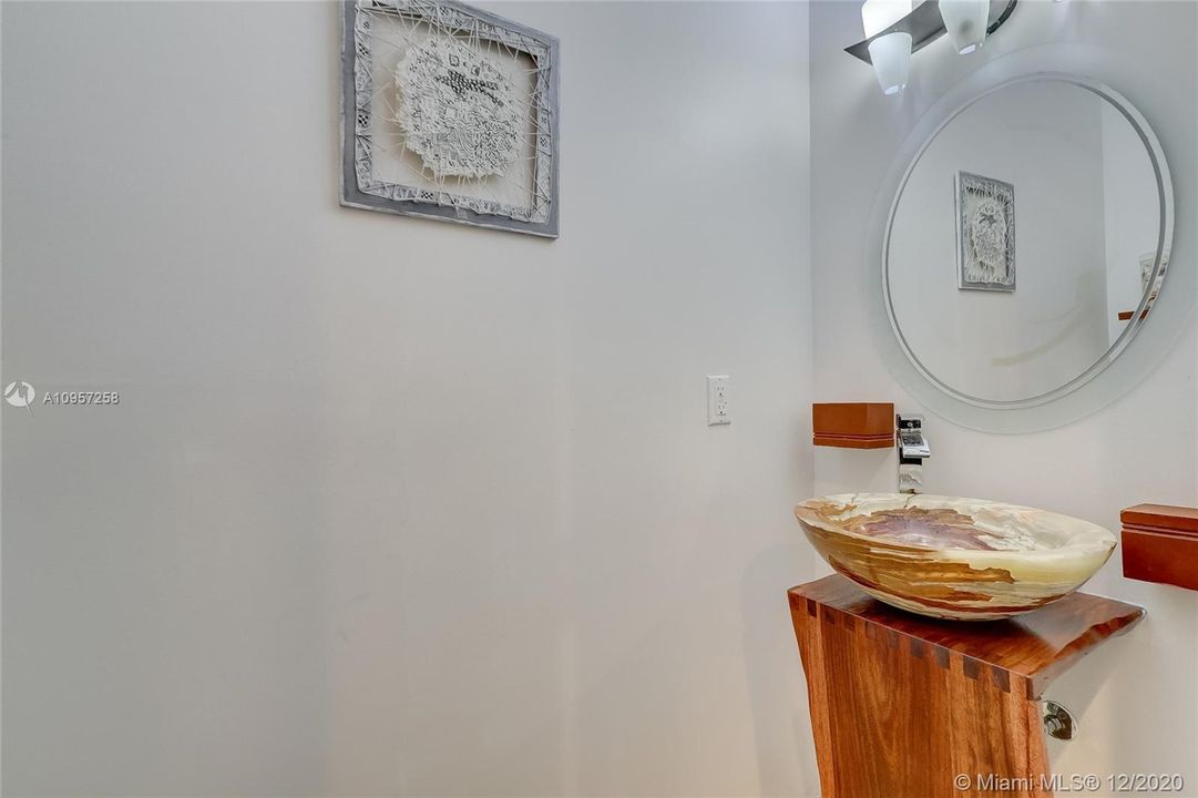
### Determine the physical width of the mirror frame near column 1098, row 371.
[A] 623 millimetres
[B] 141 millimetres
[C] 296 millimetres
A

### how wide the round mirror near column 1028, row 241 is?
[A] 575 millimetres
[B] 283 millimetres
A

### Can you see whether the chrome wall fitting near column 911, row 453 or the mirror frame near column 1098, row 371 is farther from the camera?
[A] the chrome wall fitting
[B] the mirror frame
A

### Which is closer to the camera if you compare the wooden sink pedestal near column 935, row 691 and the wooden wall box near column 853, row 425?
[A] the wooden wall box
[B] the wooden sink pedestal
B

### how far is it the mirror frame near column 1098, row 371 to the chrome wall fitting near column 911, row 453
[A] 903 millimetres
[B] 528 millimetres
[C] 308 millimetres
C

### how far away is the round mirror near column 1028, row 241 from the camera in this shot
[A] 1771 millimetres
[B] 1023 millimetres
B

